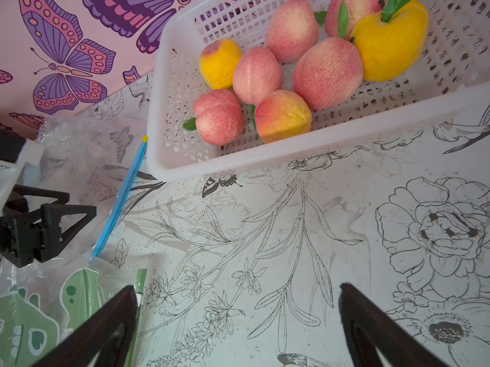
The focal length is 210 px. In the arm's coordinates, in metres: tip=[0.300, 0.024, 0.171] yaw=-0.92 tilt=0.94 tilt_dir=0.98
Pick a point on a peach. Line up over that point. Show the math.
Peach: at (328, 69)
Going straight down, the gripper lands at: (296, 285)
Gap right in the picture ≈ 0.065 m
Gap up in the picture ≈ 0.194 m
Picture right, in the arm's axes = (cos(yaw), sin(yaw)) = (cos(-0.92), sin(-0.92)) = (0.606, -0.796)
Picture up, in the arm's axes = (-sin(yaw), cos(yaw)) = (0.796, 0.606)
Move = gap right × picture right + gap up × picture up = 0.065 × (0.606, -0.796) + 0.194 × (0.796, 0.606) = (0.194, 0.066) m
Goal = tip + move = (0.300, 0.024) + (0.194, 0.066) = (0.494, 0.090) m
Length of the move = √(0.194² + 0.066²) = 0.205 m
Lined up before the move (within 0.02 m)? 0.205 ≥ 0.02, so no
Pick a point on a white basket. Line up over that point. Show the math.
White basket: at (479, 38)
Going straight down, the gripper lands at: (296, 285)
Gap right in the picture ≈ 0.196 m
Gap up in the picture ≈ 0.199 m
Picture right, in the arm's axes = (cos(yaw), sin(yaw)) = (cos(-0.92), sin(-0.92)) = (0.606, -0.796)
Picture up, in the arm's axes = (-sin(yaw), cos(yaw)) = (0.796, 0.606)
Move = gap right × picture right + gap up × picture up = 0.196 × (0.606, -0.796) + 0.199 × (0.796, 0.606) = (0.277, -0.035) m
Goal = tip + move = (0.300, 0.024) + (0.277, -0.035) = (0.577, -0.011) m
Length of the move = √(0.277² + (-0.035)²) = 0.279 m
Lined up before the move (within 0.02 m)? 0.279 ≥ 0.02, so no
